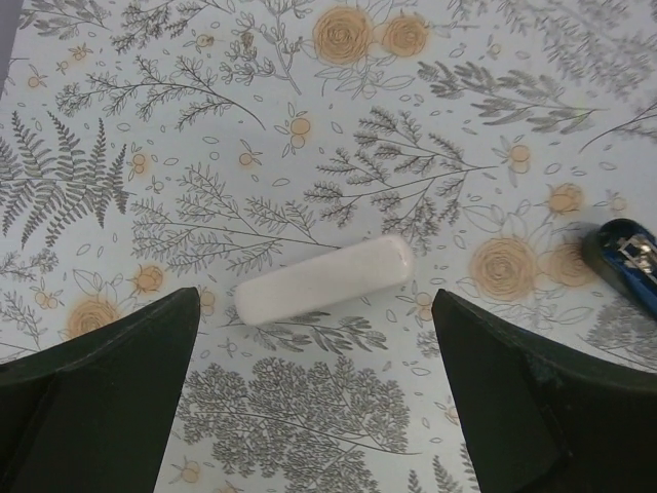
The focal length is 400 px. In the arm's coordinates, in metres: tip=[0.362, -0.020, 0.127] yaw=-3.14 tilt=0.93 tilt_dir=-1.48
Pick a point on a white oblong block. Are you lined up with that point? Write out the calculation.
White oblong block: pixel (377, 264)
Going straight down, the gripper lands at: (333, 290)
Error right in the picture ≈ 0.023 m
Error up in the picture ≈ 0.013 m
Picture right, in the arm's axes = (cos(yaw), sin(yaw)) = (cos(-3.14), sin(-3.14)) = (-1.000, -0.002)
Picture up, in the arm's axes = (-sin(yaw), cos(yaw)) = (0.002, -1.000)
Move = error right × picture right + error up × picture up = 0.023 × (-1.000, -0.002) + 0.013 × (0.002, -1.000) = (-0.023, -0.013) m
Goal = tip + move = (0.362, -0.020) + (-0.023, -0.013) = (0.339, -0.033) m
Distance to move = √((-0.023)² + (-0.013)²) = 0.026 m
Lined up (within 0.02 m)? 0.026 ≥ 0.02, so no
